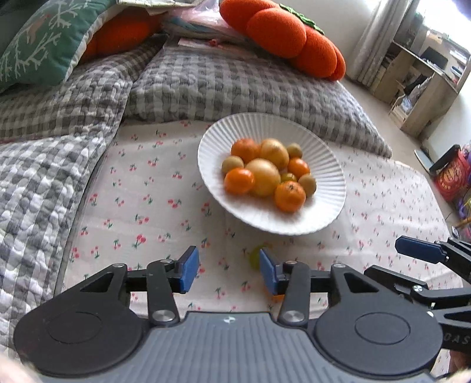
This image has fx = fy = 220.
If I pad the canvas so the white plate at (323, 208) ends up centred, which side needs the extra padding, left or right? Right.
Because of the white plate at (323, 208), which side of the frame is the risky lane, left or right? Right.
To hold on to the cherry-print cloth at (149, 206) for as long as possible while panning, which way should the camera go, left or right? Left.
